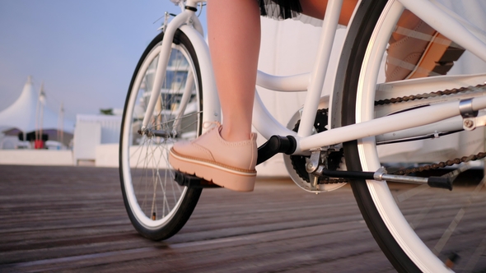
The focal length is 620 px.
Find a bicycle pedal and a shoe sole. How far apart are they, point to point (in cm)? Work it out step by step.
Bicycle pedal: pixel (192, 181), depth ≈ 162.2 cm
Shoe sole: pixel (214, 173), depth ≈ 152.8 cm
Offset in the image plane ≈ 6.8 cm
Depth offset = 162.2 − 152.8 = 9.4 cm
Straight-line distance = √(offset in the image plane² + depth offset²) = √(6.8² + 9.4²) = 11.6 cm
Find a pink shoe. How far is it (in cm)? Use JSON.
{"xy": [217, 159], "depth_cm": 151.8}
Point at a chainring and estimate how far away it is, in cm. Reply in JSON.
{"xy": [330, 159], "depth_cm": 151.4}
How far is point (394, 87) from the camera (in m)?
1.36
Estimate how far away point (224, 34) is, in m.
1.51
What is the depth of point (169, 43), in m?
1.99
